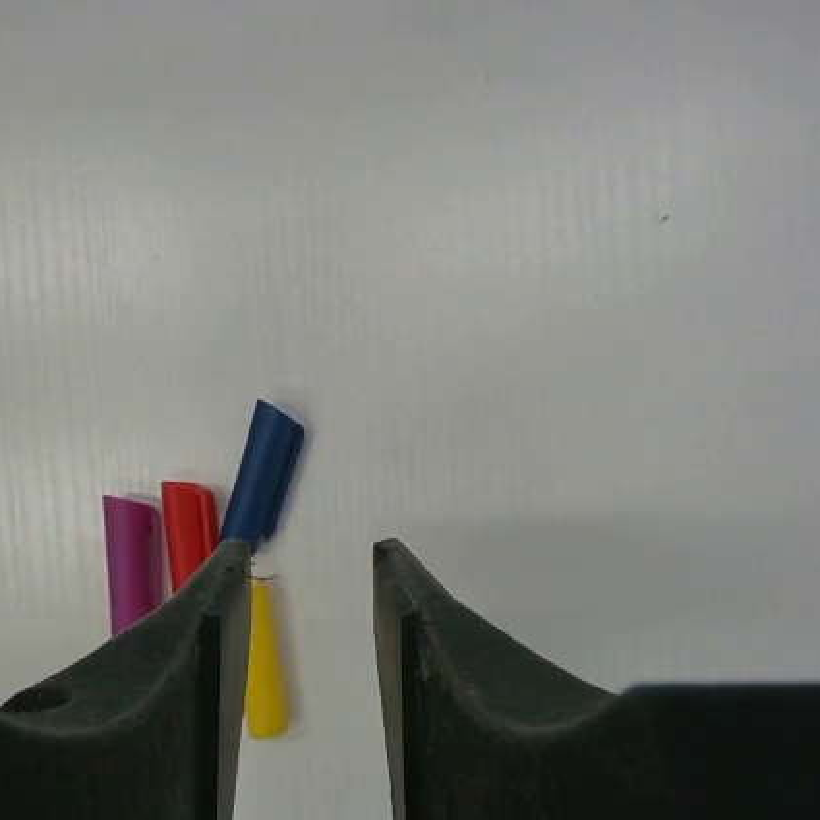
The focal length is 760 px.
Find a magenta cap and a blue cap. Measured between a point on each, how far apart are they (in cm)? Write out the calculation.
Magenta cap: at (134, 523), depth ≈ 21.0 cm
Blue cap: at (275, 436), depth ≈ 20.3 cm
Difference in the image plane ≈ 4.6 cm
Depth difference = 21.0 - 20.3 = 0.7 cm
Straight-line distance = √(difference in the image plane² + depth difference²) = √(4.6² + 0.7²) = 4.7 cm
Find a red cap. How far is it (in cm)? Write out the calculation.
Position in the image: (190, 507)
Edges: (167, 535), (215, 531)
Size in pixels = √((215 - 167)² + (535 - 531)²) = 48 px
True size ≈ 1.3 cm
Distance = focal length × true size / size in pixels = 760 × 1.3 / 48 = 20.6 cm
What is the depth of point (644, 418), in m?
0.196
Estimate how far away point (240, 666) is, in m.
0.120
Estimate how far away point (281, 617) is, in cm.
21.0
